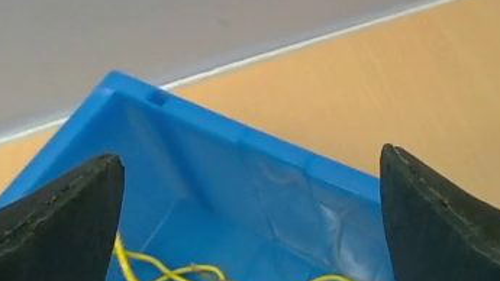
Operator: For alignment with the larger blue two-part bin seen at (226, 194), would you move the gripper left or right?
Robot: Going by the photo, left.
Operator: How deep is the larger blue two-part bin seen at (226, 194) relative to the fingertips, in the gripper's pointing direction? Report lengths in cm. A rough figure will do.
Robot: Approximately 8 centimetres.
